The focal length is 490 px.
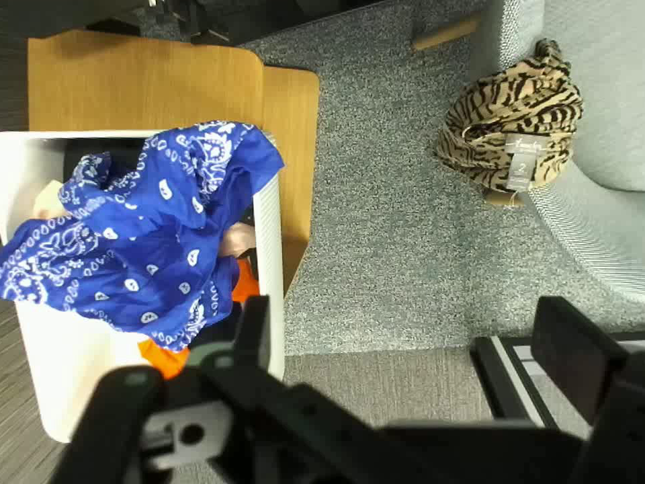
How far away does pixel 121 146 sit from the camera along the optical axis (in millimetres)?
573

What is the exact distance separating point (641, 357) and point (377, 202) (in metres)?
1.22

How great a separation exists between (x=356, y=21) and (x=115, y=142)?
82.8cm

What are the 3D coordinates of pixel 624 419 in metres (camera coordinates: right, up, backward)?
(0.054, -0.032, -0.089)

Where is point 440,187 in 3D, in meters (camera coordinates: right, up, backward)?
(0.307, 0.143, -1.295)

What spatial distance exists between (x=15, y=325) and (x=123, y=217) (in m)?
0.46

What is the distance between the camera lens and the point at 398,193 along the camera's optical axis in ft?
4.31

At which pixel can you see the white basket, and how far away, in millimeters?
(271, 269), 538 millimeters

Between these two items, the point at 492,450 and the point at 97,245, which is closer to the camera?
the point at 492,450

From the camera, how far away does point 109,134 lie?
0.49 metres

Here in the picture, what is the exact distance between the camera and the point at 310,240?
1385mm

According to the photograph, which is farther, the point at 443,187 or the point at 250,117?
the point at 443,187

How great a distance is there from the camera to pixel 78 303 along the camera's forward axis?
53.0cm

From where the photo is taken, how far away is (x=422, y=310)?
1.39 meters

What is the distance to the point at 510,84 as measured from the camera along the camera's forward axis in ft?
1.45

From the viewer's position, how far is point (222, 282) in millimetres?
556

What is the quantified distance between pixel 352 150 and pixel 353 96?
13.5cm

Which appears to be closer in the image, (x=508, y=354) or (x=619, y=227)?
(x=619, y=227)
